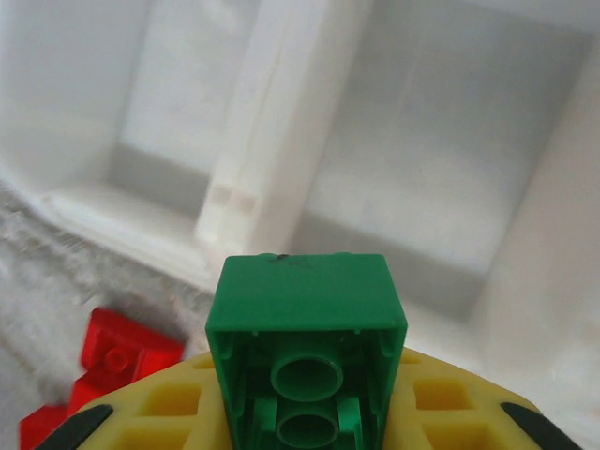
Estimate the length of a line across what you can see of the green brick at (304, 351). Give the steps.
Real size ≈ 3.2 cm
Opposite edges: (212, 351), (400, 351)
Size in the image = 400 − 212 = 188 px
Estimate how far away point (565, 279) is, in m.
0.117
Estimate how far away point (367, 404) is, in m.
0.072
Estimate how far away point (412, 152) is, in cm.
18.3
